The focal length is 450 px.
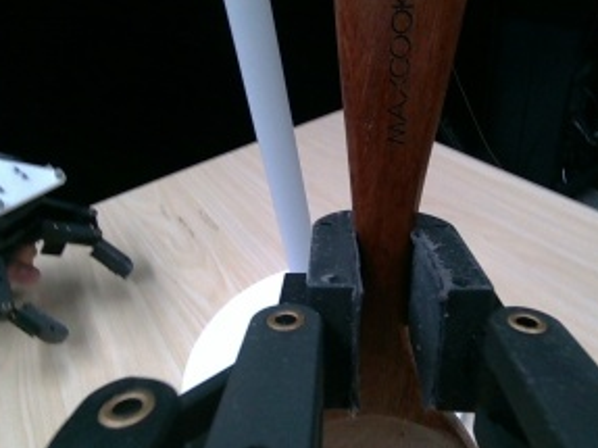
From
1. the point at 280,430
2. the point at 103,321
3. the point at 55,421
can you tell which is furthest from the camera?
the point at 103,321

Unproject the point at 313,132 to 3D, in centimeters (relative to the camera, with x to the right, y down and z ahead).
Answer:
(2.3, -13.4, 65.9)

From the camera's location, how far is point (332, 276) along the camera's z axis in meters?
0.077

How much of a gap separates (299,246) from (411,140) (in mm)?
180

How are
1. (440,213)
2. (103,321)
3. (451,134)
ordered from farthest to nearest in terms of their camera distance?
1. (451,134)
2. (440,213)
3. (103,321)

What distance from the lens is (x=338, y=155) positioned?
59.3 centimetres

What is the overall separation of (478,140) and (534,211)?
1034 millimetres

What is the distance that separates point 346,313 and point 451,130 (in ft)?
4.766

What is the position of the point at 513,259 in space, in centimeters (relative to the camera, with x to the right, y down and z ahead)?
(19.1, 3.1, 38.8)

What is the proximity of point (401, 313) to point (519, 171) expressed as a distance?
1.378 metres

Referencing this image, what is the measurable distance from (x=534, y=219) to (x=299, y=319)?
1.385ft

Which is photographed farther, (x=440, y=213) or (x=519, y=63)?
(x=519, y=63)

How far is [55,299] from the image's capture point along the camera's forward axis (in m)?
0.458

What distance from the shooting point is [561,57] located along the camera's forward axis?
1.056 metres

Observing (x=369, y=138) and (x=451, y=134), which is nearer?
(x=369, y=138)

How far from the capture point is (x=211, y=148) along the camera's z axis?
3.754 ft

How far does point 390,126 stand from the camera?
77mm

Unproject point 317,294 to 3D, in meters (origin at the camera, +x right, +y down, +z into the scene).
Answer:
(0.003, 0.012, 0.074)

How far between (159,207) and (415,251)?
51.1 centimetres

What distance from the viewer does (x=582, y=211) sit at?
0.421 metres

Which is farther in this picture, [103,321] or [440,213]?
[440,213]

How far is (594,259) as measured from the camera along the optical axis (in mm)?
370

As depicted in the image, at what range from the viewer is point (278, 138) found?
211 millimetres
